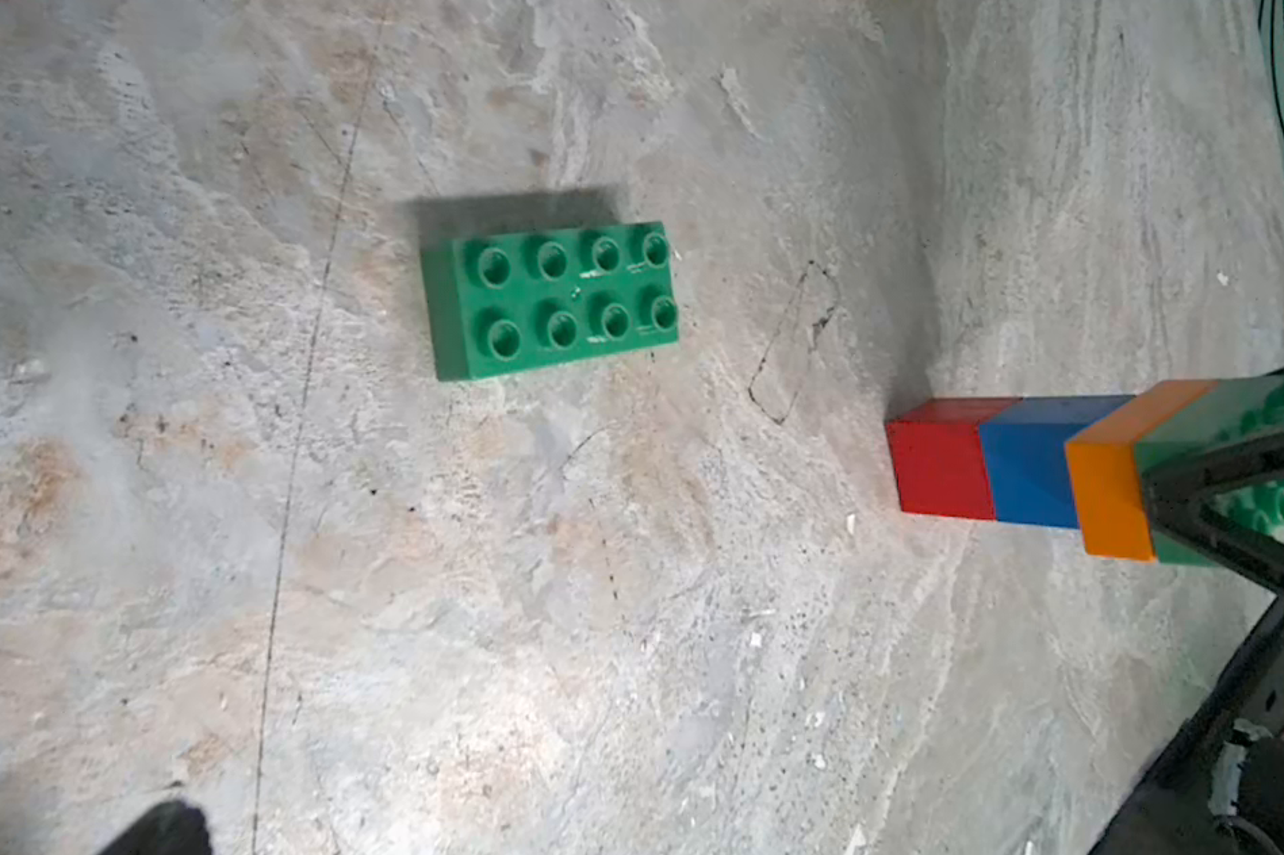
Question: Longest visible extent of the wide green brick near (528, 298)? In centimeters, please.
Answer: 6.6 centimetres

